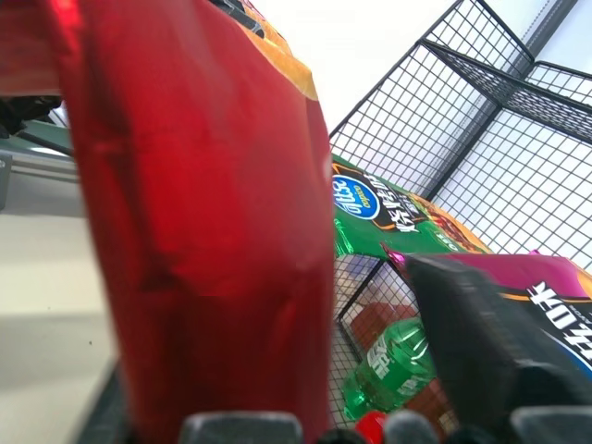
Locate any bag and estimate the distance from the camera (cm).
x=204, y=232, 5.4 centimetres
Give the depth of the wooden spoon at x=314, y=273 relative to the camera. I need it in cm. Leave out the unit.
Can't see any wooden spoon.
